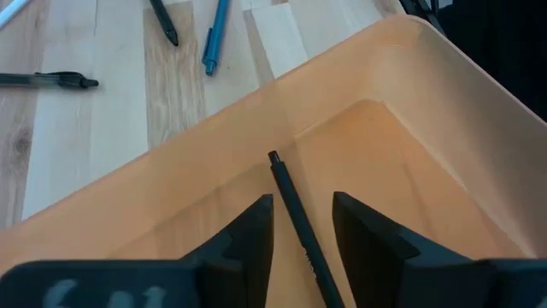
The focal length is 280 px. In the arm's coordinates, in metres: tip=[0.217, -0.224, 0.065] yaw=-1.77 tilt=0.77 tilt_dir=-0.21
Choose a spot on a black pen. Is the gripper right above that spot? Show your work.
Black pen: at (291, 205)
Going straight down, the gripper lands at: (291, 234)
Offset right in the image ~ 0.001 m
Offset up in the image ~ 0.017 m
Image right, in the arm's axes = (cos(yaw), sin(yaw)) = (cos(-1.77), sin(-1.77)) = (-0.198, -0.980)
Image up, in the arm's axes = (-sin(yaw), cos(yaw)) = (0.980, -0.198)
Move = offset right * image right + offset up * image up = 0.001 * (-0.198, -0.980) + 0.017 * (0.980, -0.198) = (0.016, -0.004) m
Target = tip + move = (0.217, -0.224) + (0.016, -0.004) = (0.233, -0.228) m
Distance to move = sqrt(0.016**2 + (-0.004)**2) = 0.016 m
Lined up (within 0.02 m)? 0.016 < 0.02, so yes
